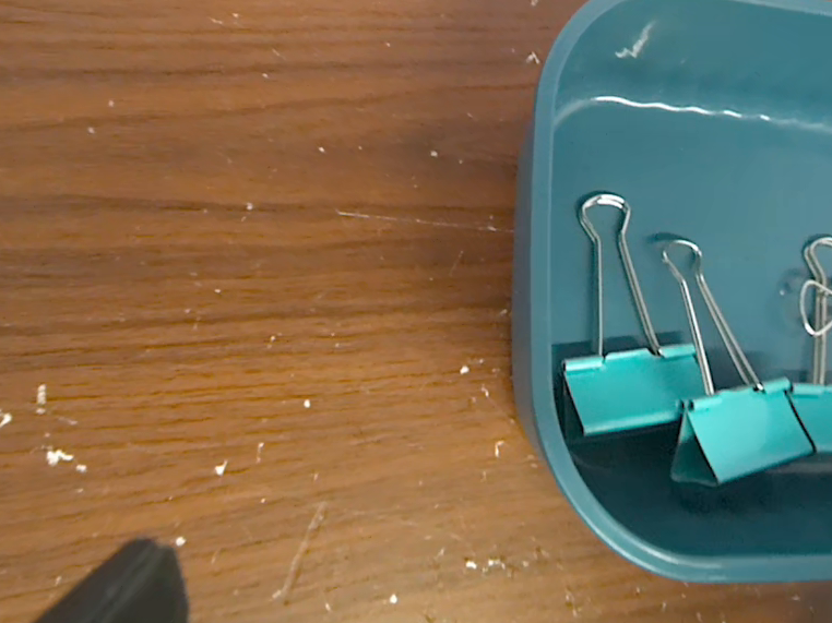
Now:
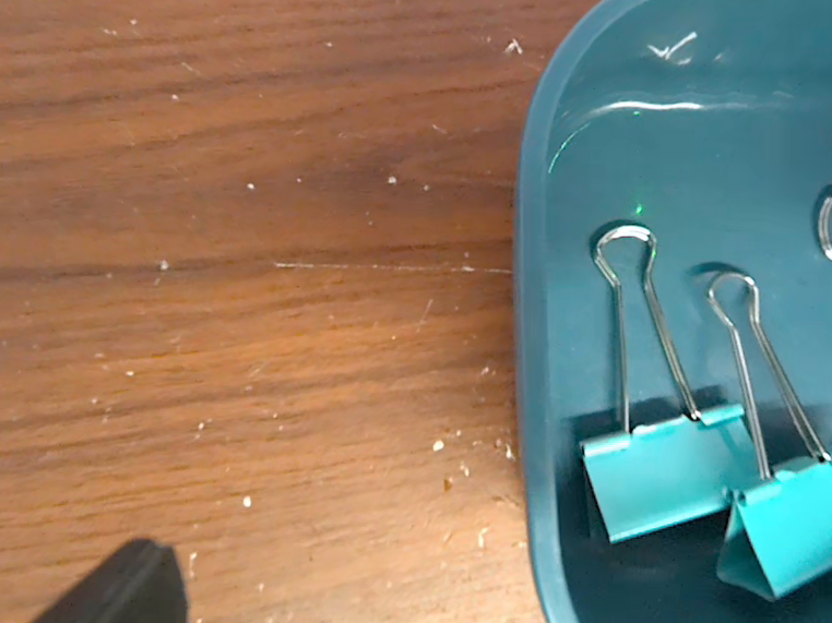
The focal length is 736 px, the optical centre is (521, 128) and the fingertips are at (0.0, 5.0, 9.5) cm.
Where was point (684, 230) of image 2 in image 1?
[649, 205]
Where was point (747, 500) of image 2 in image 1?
[694, 407]
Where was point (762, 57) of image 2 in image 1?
[719, 69]
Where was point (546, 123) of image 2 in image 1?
[549, 102]
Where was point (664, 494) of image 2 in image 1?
[629, 404]
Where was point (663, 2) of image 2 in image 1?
[649, 6]
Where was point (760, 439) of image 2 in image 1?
[707, 370]
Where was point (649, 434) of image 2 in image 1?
[618, 359]
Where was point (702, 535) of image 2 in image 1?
[662, 444]
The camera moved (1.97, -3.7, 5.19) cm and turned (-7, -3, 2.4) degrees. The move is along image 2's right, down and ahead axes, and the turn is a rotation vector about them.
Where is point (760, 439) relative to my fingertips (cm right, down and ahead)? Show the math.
In image 1: (707, 370)
Lens distortion: small
Corrected for the turn = (707, 370) rotated by (7, 3, -2.4) degrees = (750, 268)
Parallax in y = 268 − 439 = -171 px
Pixels from centre = 268 − 128 = 140 px
Depth = (focal length × move down − pixels from centre × move ahead) ÷ parallax = (736 × (-3.7) − 140 × 5.19) ÷ (-171) = (-2723.2 − 726.6) ÷ (-171) = -3449.8 ÷ (-171) = 20.2 cm
Right of the camera ≈ 6.6 cm
Down from the camera ≈ 7.9 cm
Offset = (right, down, depth) − fingertips = (6.6, 7.9, 20.2) − (0.0, 5.0, 9.5) = (6.6, 2.9, 10.7) cm
Would closing now pinch that exact spot? no
